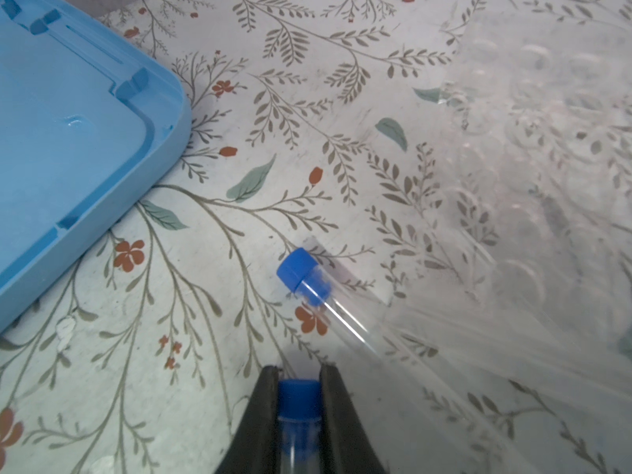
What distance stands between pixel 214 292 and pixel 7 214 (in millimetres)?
114

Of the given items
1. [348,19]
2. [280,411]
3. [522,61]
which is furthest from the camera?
[348,19]

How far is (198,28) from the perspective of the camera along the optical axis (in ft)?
0.60

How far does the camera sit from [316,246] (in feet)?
0.39

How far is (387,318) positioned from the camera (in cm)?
10.8

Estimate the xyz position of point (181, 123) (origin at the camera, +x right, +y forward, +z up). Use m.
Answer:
(-0.069, 0.129, 0.054)

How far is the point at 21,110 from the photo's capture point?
0.15 m

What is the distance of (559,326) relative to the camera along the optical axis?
10.6cm

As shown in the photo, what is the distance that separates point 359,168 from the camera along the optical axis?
0.442 ft

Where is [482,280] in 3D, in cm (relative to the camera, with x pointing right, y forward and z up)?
(6.8, 11.3, -1.6)

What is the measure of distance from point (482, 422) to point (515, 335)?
3.2 cm

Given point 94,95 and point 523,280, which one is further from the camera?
point 94,95

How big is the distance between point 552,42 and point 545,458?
202 mm

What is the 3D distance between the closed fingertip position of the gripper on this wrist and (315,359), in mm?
11

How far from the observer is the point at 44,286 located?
11.1 centimetres

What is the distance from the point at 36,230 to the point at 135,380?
0.278 feet

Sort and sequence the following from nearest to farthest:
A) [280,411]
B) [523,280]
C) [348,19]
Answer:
[280,411] < [523,280] < [348,19]

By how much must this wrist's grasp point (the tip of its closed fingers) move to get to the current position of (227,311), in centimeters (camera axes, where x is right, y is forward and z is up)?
(-3.1, 1.5, 1.9)

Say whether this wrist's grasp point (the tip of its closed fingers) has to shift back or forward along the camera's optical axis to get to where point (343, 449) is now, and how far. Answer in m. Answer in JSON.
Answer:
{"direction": "back", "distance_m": 0.034}

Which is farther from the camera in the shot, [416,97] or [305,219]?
[416,97]

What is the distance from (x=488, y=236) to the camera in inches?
4.72

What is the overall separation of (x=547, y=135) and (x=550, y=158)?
0.046 feet

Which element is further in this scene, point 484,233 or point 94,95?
point 94,95

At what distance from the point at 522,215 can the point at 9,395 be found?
0.739 feet

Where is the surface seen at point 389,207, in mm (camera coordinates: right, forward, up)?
(34, 126, 13)

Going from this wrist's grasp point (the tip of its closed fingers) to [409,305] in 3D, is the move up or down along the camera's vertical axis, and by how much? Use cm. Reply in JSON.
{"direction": "up", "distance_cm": 2.3}

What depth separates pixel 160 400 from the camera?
3.88 inches
